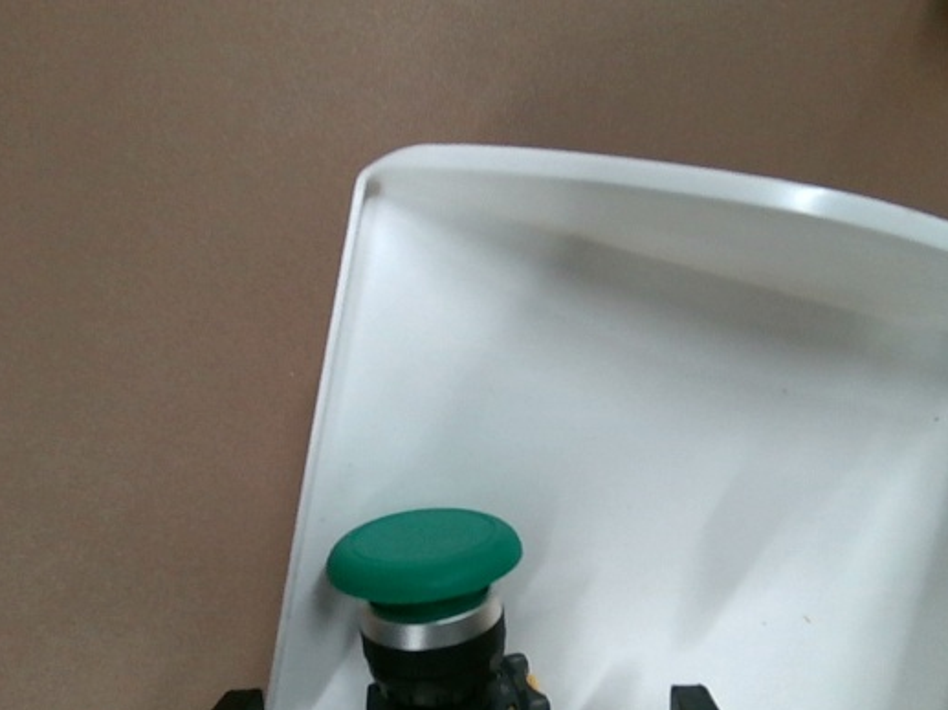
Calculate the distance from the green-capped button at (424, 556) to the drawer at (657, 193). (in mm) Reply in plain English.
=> From the green-capped button at (424, 556) to the drawer at (657, 193) it is 82 millimeters.
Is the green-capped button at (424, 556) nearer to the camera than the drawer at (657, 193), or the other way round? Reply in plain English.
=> In the comparison between the drawer at (657, 193) and the green-capped button at (424, 556), the closer to the camera is the drawer.
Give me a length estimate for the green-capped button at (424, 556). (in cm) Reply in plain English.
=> Measured along its longest side, the green-capped button at (424, 556) is about 4.0 centimeters.
